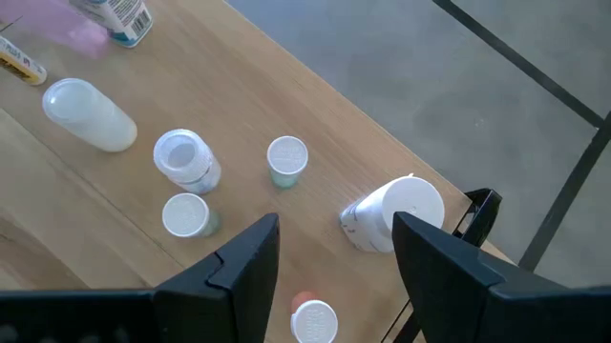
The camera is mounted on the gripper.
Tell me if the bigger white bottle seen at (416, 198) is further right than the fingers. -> Yes
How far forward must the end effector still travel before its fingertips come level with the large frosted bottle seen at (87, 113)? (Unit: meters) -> 0.10m
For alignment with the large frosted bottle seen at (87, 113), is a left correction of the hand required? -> Yes
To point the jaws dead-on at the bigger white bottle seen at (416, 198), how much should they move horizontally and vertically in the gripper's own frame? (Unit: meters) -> Right by 0.05m, down by 0.02m
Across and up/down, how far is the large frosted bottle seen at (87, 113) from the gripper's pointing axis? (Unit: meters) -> Left by 0.15m, up by 0.02m
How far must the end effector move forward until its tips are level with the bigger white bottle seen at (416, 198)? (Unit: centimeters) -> 7cm
